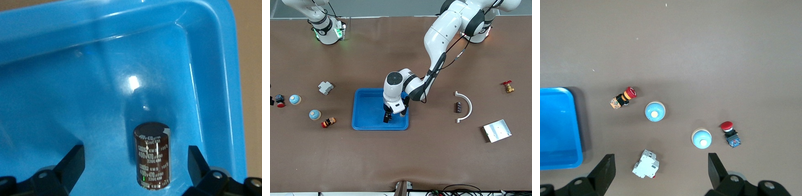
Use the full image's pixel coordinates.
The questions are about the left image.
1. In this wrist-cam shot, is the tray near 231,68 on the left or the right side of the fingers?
Right
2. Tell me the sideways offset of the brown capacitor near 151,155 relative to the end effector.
Right by 1.3 centimeters
